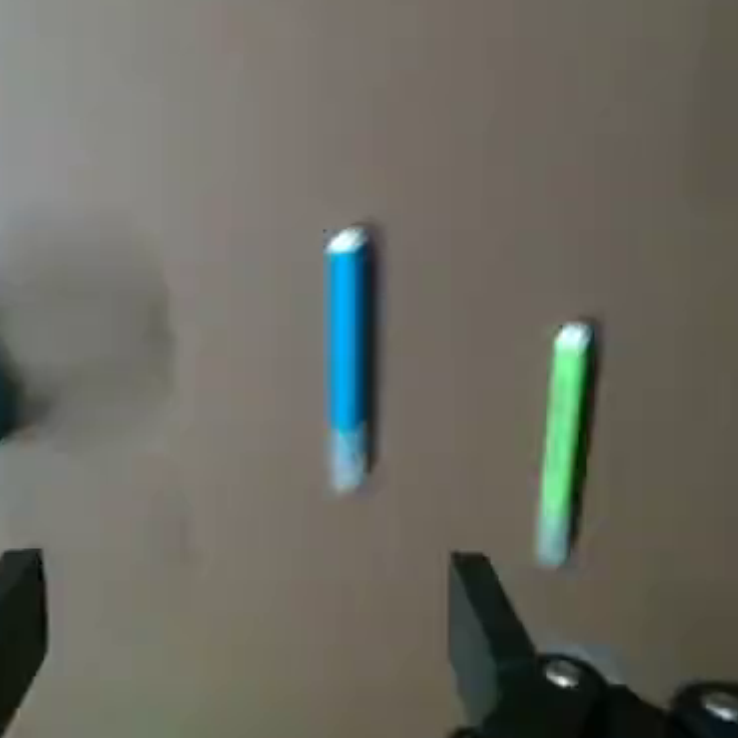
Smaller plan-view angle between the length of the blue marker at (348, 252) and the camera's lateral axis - 90 degrees
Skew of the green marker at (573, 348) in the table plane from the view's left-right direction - 90 degrees
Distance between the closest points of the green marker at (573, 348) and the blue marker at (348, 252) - 9 cm
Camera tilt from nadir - 23 degrees
